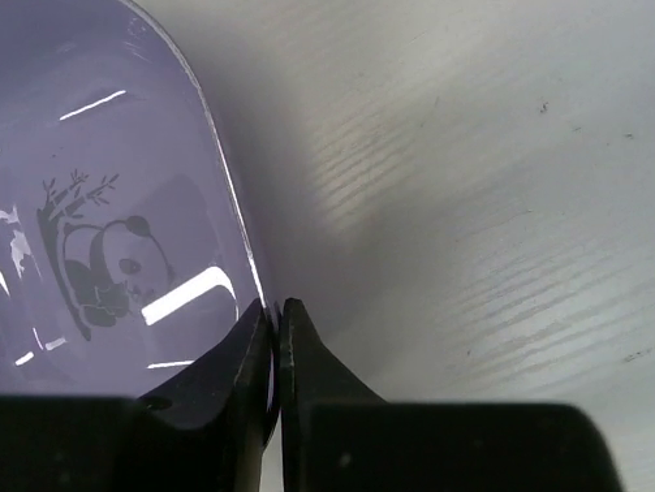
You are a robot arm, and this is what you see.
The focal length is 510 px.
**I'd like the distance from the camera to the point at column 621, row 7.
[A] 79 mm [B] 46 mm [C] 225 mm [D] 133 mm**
D

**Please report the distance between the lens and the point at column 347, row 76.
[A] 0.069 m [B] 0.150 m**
B

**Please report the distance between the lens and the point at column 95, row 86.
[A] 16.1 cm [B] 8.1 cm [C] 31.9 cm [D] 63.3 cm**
A

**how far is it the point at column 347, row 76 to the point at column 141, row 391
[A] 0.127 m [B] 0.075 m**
A

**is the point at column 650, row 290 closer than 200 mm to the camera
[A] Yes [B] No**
A

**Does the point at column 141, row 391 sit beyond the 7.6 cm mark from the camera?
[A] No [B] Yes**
B

